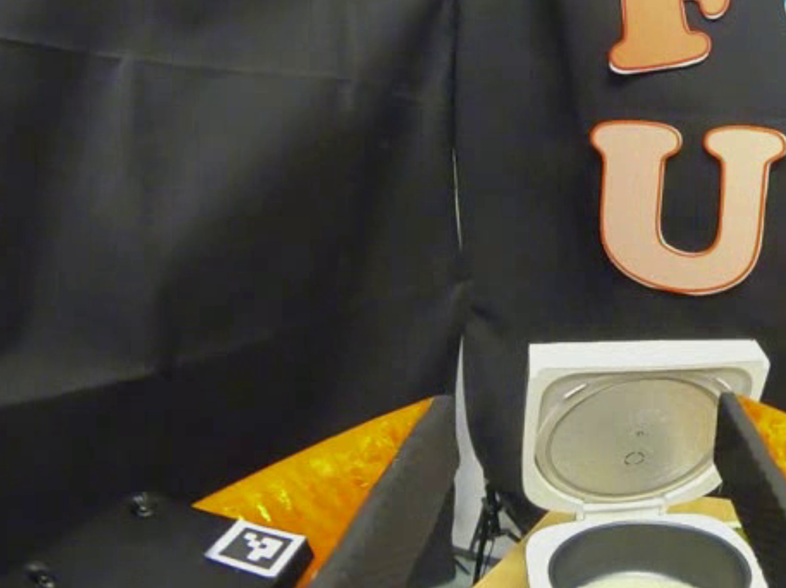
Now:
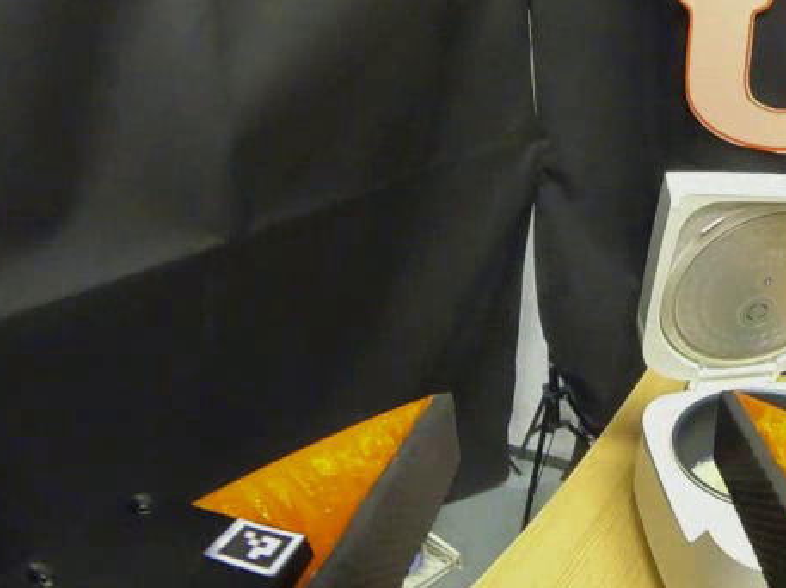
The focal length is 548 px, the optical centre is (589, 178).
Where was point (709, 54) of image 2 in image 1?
[622, 200]
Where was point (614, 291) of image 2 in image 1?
hidden
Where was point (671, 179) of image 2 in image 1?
[533, 352]
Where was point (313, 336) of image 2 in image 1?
[240, 459]
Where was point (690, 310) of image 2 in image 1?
[567, 458]
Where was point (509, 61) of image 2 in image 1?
[432, 201]
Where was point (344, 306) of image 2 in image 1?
[269, 434]
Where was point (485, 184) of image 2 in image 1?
[408, 321]
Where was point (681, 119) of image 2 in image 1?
[600, 262]
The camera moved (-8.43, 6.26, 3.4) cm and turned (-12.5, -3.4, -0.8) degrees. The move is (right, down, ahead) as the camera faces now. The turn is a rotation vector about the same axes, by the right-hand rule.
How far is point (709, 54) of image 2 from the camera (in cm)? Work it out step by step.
In image 1: (622, 200)
Lens distortion: too large to triangulate
Depth by eye: about 83.0 cm
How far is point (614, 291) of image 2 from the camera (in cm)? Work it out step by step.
In image 1: hidden, so can't triangulate
Depth by eye: about 102.0 cm
